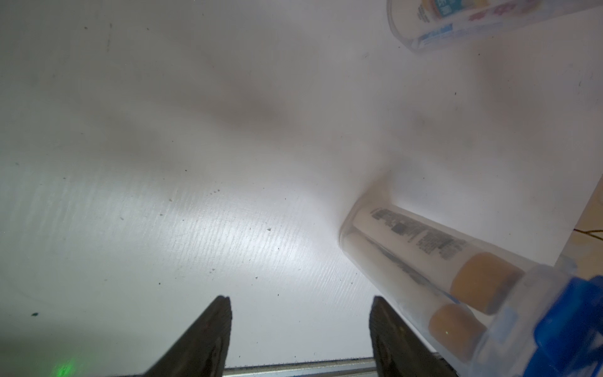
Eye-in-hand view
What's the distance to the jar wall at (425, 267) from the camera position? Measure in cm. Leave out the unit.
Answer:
14.3
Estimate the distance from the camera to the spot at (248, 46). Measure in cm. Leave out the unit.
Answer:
14.2
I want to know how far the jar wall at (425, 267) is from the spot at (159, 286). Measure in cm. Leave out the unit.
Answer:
19.2
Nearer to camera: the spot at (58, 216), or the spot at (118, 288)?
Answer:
spot at (58, 216)
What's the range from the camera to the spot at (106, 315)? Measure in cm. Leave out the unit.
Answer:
14.8
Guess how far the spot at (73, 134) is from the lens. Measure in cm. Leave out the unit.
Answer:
11.9
